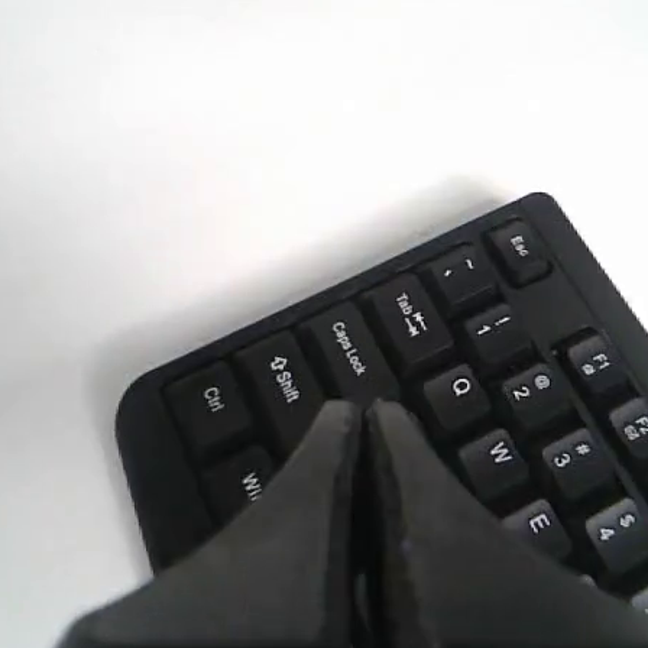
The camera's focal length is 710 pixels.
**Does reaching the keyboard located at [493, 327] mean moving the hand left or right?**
right

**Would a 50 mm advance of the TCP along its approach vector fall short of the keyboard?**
yes

